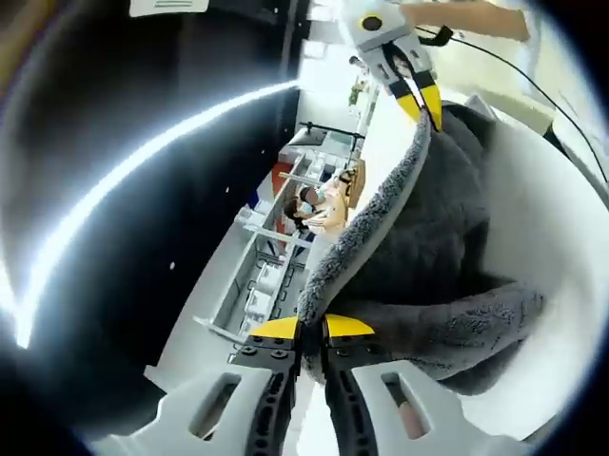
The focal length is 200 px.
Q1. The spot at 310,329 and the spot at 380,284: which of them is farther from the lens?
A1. the spot at 380,284

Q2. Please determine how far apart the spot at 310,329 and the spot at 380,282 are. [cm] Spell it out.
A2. eight centimetres

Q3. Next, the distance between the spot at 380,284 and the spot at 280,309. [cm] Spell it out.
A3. two hundred eighty centimetres

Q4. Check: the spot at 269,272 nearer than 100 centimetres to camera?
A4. no

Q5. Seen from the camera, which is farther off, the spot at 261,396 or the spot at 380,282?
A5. the spot at 380,282

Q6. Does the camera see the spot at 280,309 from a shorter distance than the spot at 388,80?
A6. no

